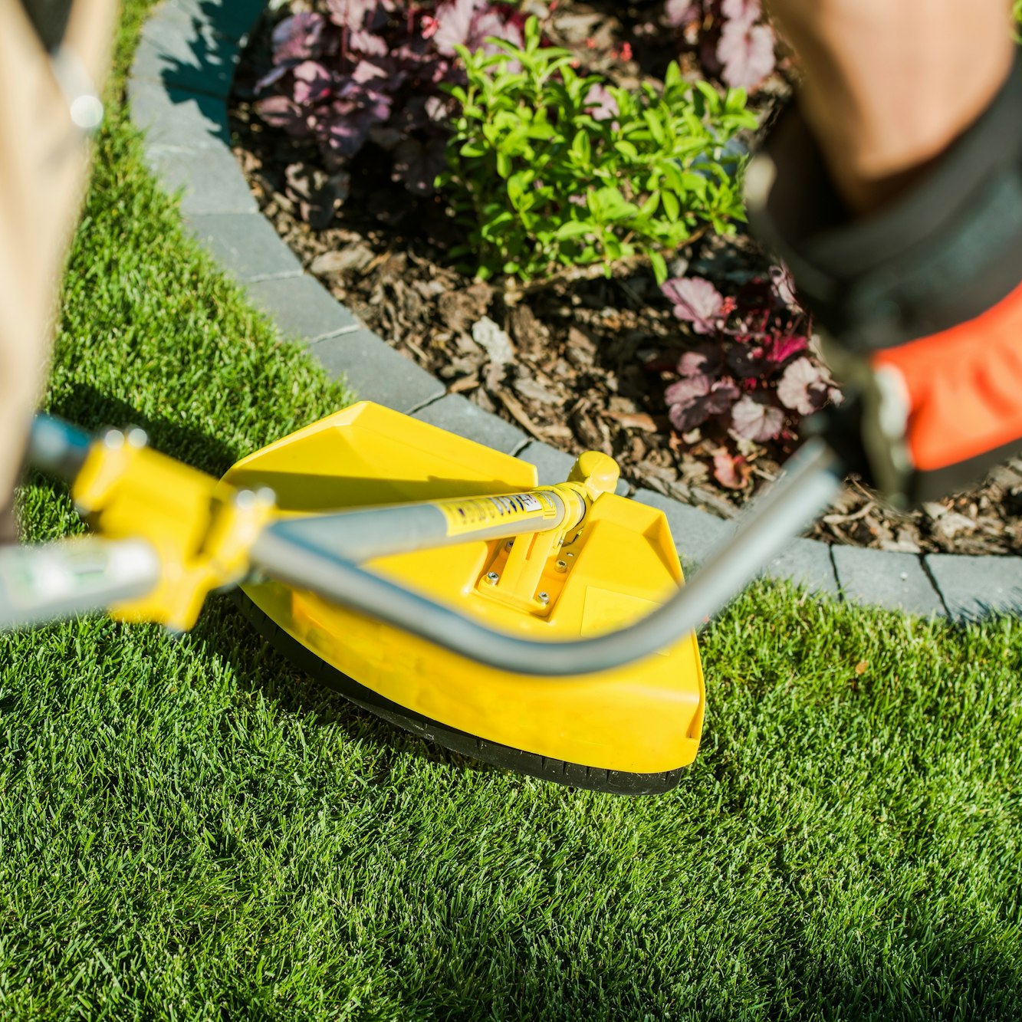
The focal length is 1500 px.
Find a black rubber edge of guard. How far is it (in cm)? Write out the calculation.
Pixel: (445, 731)
Edges: (230, 602), (662, 792)
Apparent size = √((662 − 230)² + (792 − 602)²) = 472 px
Real size ≈ 26.3 cm
Distance from the camera = focal length × real size / apparent size = 1500 × 26.3 / 472 = 83.6 cm
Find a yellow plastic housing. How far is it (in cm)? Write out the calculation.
Pixel: (454, 577)
Edges: (256, 453), (698, 734)
Apparent size = √((698 − 256)² + (734 − 453)²) = 524 px
Real size ≈ 28.6 cm
Distance from the camera = focal length × real size / apparent size = 1500 × 28.6 / 524 = 81.9 cm
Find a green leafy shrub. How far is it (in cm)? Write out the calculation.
Pixel: (587, 163)
Edges: (449, 154), (741, 169)
Apparent size = √((741 − 449)² + (169 − 154)²) = 292 px
Real size ≈ 21.8 cm
Distance from the camera = focal length × real size / apparent size = 1500 × 21.8 / 292 = 112.0 cm
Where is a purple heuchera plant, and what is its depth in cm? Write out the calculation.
Pixel: (745, 359)
Edges: (699, 278), (783, 433)
Apparent size = √((783 − 699)² + (433 − 278)²) = 176 px
Real size ≈ 13.1 cm
Distance from the camera = focal length × real size / apparent size = 1500 × 13.1 / 176 = 111.6 cm
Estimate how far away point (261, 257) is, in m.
1.179
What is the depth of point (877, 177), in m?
0.525
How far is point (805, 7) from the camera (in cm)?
50.0
